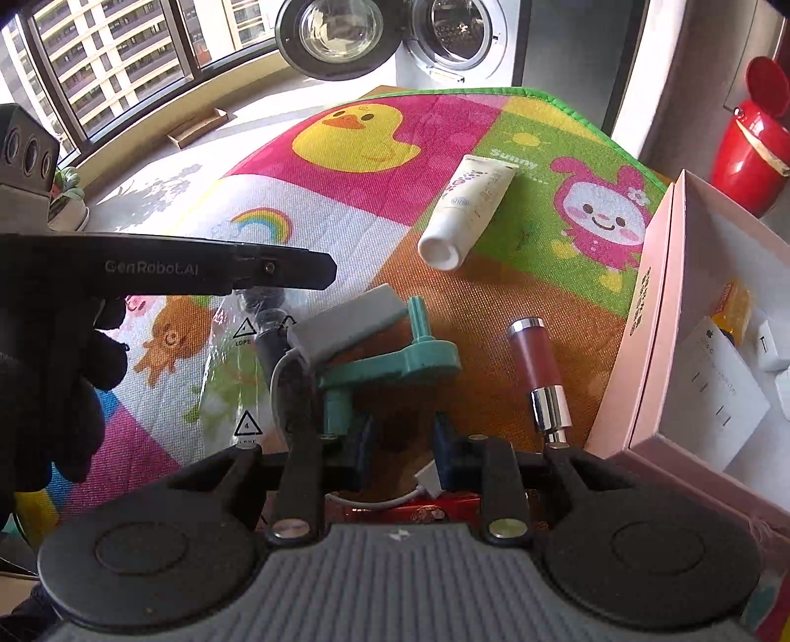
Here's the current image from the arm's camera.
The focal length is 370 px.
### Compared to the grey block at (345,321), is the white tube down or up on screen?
up

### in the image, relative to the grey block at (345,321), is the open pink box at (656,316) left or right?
right

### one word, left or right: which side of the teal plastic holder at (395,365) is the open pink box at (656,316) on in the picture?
right

